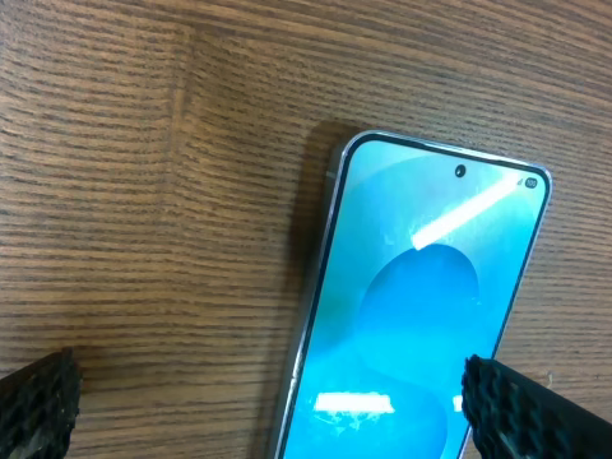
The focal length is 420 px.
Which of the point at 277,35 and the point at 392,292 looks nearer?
the point at 277,35

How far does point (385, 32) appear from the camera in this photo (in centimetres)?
10.6

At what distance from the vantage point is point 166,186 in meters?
0.093

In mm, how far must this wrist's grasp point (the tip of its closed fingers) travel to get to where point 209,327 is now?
22

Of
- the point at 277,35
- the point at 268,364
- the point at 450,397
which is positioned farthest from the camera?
the point at 450,397

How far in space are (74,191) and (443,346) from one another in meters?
0.110

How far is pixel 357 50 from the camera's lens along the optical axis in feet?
0.342

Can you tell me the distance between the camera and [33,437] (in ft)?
0.255

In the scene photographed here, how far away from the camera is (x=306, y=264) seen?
0.366 ft

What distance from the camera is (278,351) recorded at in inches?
4.55

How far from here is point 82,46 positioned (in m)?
0.081

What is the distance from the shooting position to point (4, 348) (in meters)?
0.087

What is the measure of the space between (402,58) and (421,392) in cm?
9.8

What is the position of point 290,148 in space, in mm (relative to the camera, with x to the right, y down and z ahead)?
(-4, -20, 102)

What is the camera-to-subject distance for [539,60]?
0.128m

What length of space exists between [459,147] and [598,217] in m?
0.076

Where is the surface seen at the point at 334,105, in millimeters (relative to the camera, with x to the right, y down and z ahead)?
(7, -31, 104)

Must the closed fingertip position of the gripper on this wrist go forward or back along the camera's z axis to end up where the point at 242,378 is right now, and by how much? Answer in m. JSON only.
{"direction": "forward", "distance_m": 0.018}

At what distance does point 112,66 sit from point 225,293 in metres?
0.058

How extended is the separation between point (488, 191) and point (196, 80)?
84mm

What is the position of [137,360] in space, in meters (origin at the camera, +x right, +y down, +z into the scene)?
(-0.042, 0.033, 0.100)

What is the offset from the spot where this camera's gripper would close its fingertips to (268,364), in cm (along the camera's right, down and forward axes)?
(-0.3, 0.4, 2.1)

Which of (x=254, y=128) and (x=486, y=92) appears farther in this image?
(x=486, y=92)

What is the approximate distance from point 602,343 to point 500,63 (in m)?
0.127

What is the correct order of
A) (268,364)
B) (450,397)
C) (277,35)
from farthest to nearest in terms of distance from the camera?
(450,397), (268,364), (277,35)

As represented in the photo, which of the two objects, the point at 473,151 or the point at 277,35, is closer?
the point at 277,35

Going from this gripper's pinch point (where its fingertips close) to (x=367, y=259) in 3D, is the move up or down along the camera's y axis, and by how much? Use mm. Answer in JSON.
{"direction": "up", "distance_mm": 26}
